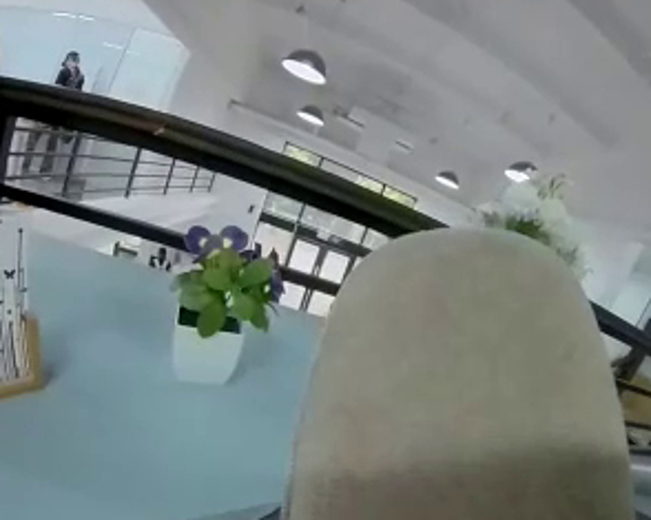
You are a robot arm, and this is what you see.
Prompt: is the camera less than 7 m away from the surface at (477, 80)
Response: Yes

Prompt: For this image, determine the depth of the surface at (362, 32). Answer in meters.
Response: 4.290 m

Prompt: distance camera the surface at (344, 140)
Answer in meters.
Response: 6.338 m

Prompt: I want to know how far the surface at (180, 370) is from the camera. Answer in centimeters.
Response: 33.4 cm

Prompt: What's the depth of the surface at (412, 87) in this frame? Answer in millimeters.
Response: 4810 mm

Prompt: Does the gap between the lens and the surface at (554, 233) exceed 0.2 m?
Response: Yes

